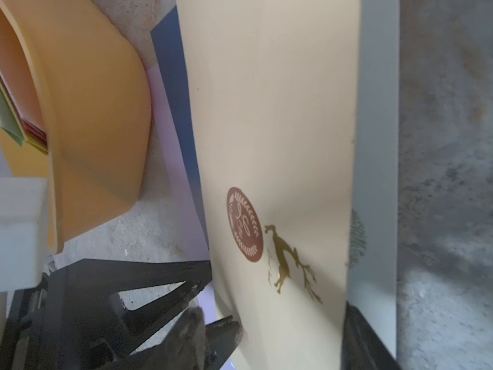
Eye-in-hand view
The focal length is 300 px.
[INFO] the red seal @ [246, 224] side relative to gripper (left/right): left
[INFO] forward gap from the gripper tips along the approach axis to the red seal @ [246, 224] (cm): 5.3
